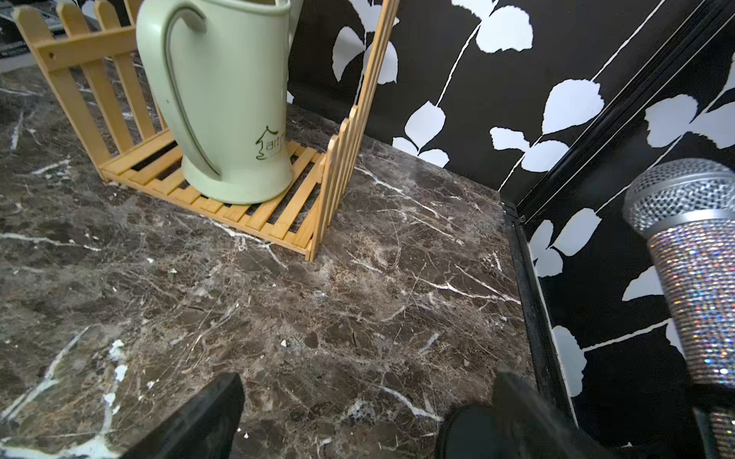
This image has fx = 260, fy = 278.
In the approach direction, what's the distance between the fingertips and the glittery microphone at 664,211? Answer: Only counting the approach direction, the glittery microphone at 664,211 is forward of the fingertip plane by 8.6 centimeters.
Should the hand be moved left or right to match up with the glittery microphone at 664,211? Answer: To center on the glittery microphone at 664,211, the arm must translate right.
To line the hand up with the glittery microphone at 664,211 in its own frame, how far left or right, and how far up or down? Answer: The sideways and vertical offset from the gripper's axis to the glittery microphone at 664,211 is 18.3 centimeters right and 3.0 centimeters up.
